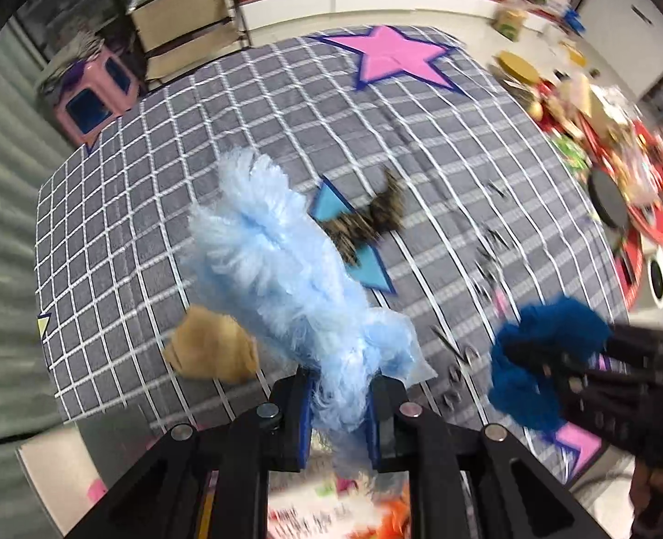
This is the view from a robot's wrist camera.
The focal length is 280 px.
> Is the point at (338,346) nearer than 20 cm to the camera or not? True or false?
true
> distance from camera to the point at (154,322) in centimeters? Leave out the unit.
24.0
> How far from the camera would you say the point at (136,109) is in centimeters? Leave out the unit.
28.7
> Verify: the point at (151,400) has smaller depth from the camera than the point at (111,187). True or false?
true
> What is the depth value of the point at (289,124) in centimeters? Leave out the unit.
28.5
